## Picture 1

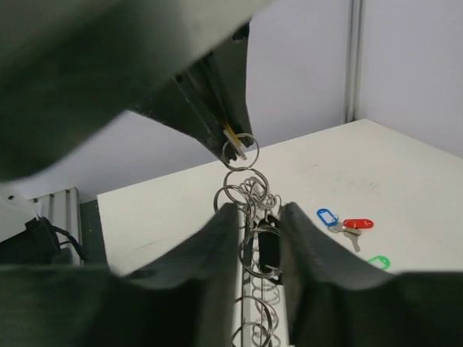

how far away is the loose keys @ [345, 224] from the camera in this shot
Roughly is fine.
533 mm.
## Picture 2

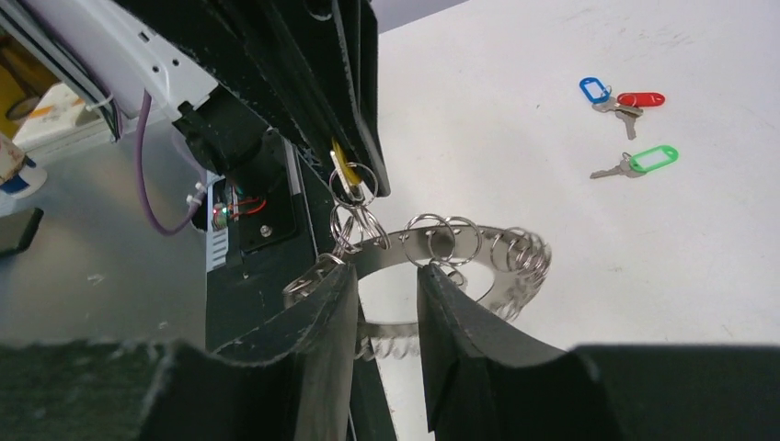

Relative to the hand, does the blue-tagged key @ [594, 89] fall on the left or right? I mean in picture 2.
Right.
